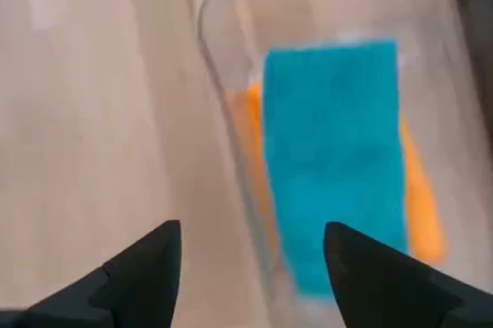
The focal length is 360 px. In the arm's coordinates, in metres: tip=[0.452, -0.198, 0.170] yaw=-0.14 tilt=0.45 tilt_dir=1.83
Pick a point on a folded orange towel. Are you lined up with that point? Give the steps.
Folded orange towel: pixel (424, 209)
Spot straight below the gripper: (279, 221)
Gap right in the picture ≈ 0.098 m
Gap up in the picture ≈ 0.007 m
Picture right, in the arm's axes = (cos(yaw), sin(yaw)) = (cos(-0.14), sin(-0.14)) = (0.990, -0.140)
Picture up, in the arm's axes = (-sin(yaw), cos(yaw)) = (0.140, 0.990)
Move = gap right × picture right + gap up × picture up = 0.098 × (0.990, -0.140) + 0.007 × (0.140, 0.990) = (0.098, -0.007) m
New position = tip + move = (0.452, -0.198) + (0.098, -0.007) = (0.550, -0.205) m
Length of the move = √(0.098² + (-0.007)²) = 0.098 m
Lined up (within 0.02 m)? 0.098 ≥ 0.02, so no
